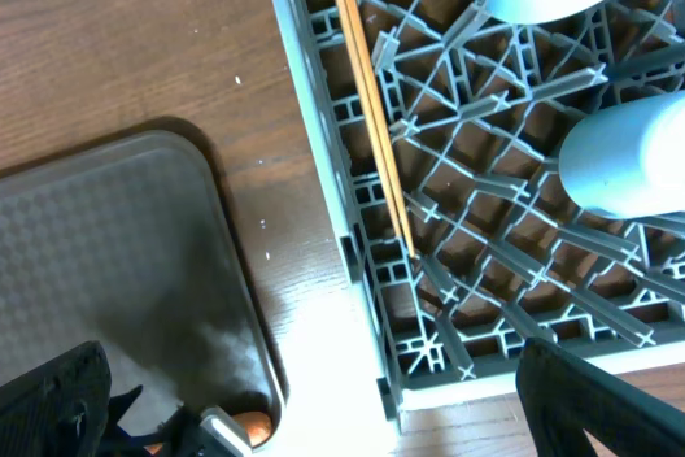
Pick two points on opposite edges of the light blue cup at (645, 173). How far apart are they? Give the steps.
Real size ≈ 6.2 cm
Opposite edges: (636, 100), (651, 214)
Apparent size = sqrt((651 - 636)^2 + (214 - 100)^2) = 115 px
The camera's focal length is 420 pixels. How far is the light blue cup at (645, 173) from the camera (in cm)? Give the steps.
Depth = focal length * real size / apparent size = 420 * 6.2 / 115 = 22.6 cm
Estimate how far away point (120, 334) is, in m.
0.396
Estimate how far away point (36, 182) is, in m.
0.383
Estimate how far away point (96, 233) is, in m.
0.383
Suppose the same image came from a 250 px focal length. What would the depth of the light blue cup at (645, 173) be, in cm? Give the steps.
Depth = focal length * real size / apparent size = 250 * 6.2 / 115 = 13.5 cm
